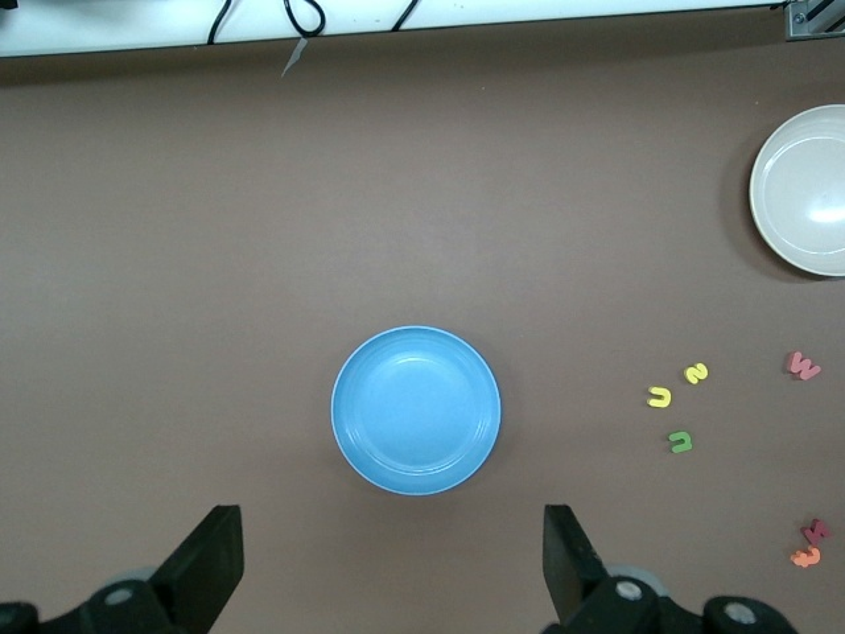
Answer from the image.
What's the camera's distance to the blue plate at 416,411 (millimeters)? 611 mm
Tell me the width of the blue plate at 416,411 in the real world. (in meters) 0.198 m
